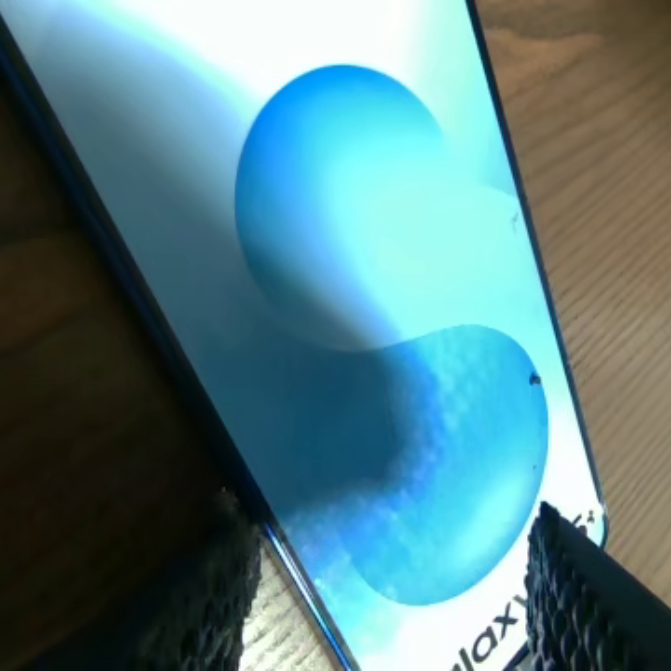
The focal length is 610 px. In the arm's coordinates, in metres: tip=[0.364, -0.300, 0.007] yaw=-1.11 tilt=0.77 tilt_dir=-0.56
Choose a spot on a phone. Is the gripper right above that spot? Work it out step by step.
Phone: pixel (274, 136)
Spot straight below the gripper: (349, 532)
Error right in the image ≈ -0.014 m
Error up in the image ≈ 0.063 m
Image right, in the arm's axes = (cos(yaw), sin(yaw)) = (cos(-1.11), sin(-1.11)) = (0.445, -0.896)
Image up, in the arm's axes = (-sin(yaw), cos(yaw)) = (0.896, 0.445)
Move = error right × image right + error up × image up = -0.014 × (0.445, -0.896) + 0.063 × (0.896, 0.445) = (0.050, 0.041) m
Goal = tip + move = (0.364, -0.300) + (0.050, 0.041) = (0.414, -0.259) m
Distance to move = √(0.050² + 0.041²) = 0.065 m
Lined up (within 0.02 m)? 0.065 ≥ 0.02, so no
